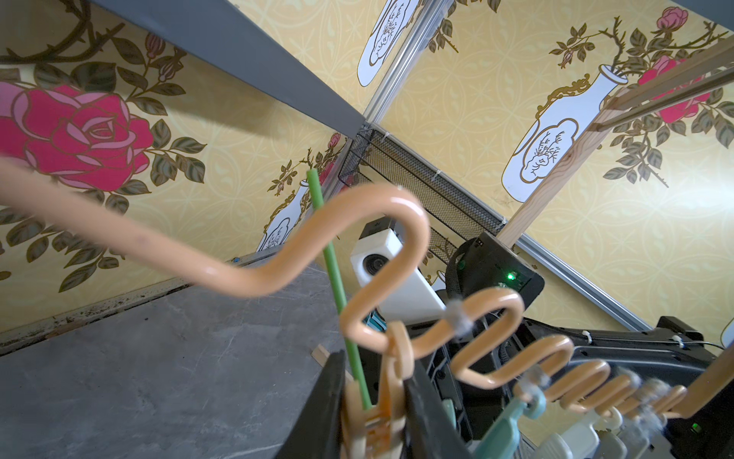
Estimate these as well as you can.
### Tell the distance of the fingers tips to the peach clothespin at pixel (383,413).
1.8 centimeters

